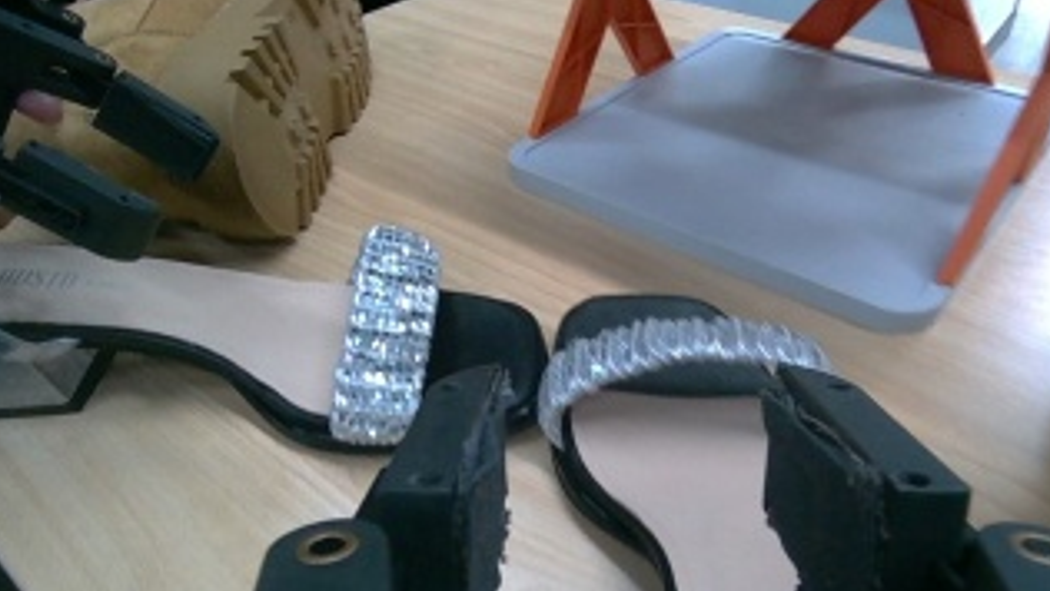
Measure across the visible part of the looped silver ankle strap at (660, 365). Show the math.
Actual size ≈ 8.7 cm
Opposite edges: (540, 400), (789, 329)
Size in the image = √((789 − 540)² + (400 − 329)²) = 259 px
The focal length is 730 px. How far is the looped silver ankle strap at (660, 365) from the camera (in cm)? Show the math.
Depth = focal length × actual size / size in the image = 730 × 8.7 / 259 = 24.5 cm
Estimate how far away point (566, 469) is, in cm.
24.6
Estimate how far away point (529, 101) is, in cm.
47.8
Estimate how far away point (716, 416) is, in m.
0.26
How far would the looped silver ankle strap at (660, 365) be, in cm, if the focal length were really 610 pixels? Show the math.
Depth = focal length × actual size / size in the image = 610 × 8.7 / 259 = 20.5 cm
